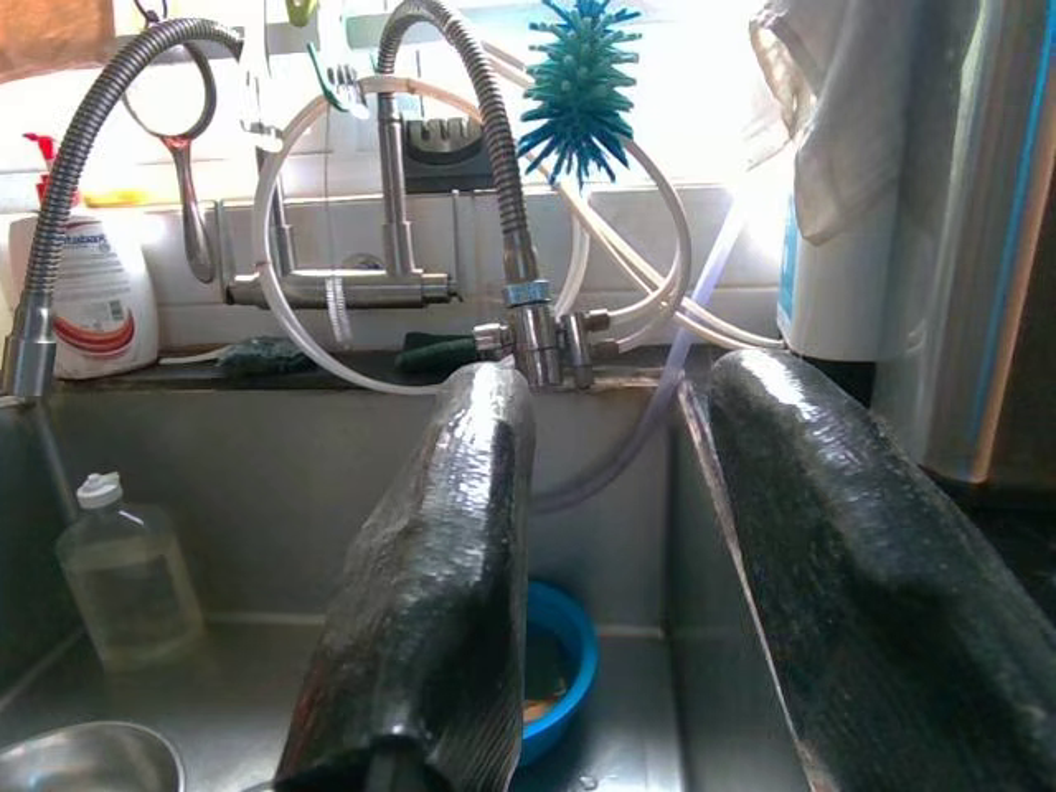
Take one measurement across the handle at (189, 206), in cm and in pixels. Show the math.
Actual size ~ 12.1 cm
Opposite edges: (175, 137), (205, 283)
Size in the image = sqrt((205 - 175)**2 + (283 - 137)**2) = 149 px
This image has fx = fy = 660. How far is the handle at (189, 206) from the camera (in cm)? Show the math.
Depth = focal length * actual size / size in the image = 660 * 12.1 / 149 = 53.6 cm
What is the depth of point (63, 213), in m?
0.369
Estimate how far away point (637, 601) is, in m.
0.529
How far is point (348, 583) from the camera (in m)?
0.060
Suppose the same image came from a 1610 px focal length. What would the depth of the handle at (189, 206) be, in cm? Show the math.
Depth = focal length * actual size / size in the image = 1610 * 12.1 / 149 = 130.7 cm
